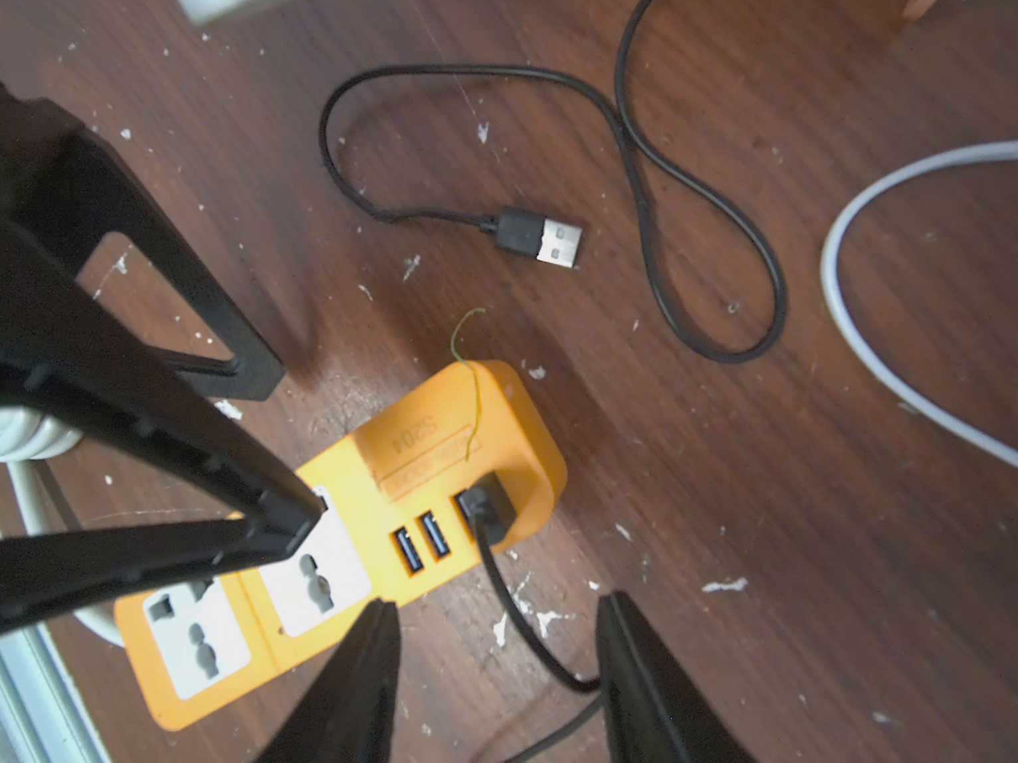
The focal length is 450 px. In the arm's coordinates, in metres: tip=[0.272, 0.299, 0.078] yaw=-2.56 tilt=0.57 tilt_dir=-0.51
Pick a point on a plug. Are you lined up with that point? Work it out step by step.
Plug: at (526, 233)
Going straight down, the gripper lands at: (527, 533)
Offset right in the image ≈ 0.001 m
Offset up in the image ≈ 0.093 m
Image right, in the arm's axes = (cos(yaw), sin(yaw)) = (cos(-2.56), sin(-2.56)) = (-0.836, -0.549)
Image up, in the arm's axes = (-sin(yaw), cos(yaw)) = (0.549, -0.836)
Move = offset right * image right + offset up * image up = 0.001 * (-0.836, -0.549) + 0.093 * (0.549, -0.836) = (0.050, -0.078) m
New position = tip + move = (0.272, 0.299) + (0.050, -0.078) = (0.322, 0.221) m
Distance to move = sqrt(0.050^2 + (-0.078)^2) = 0.093 m
Lined up (within 0.02 m)? 0.093 >= 0.02, so no
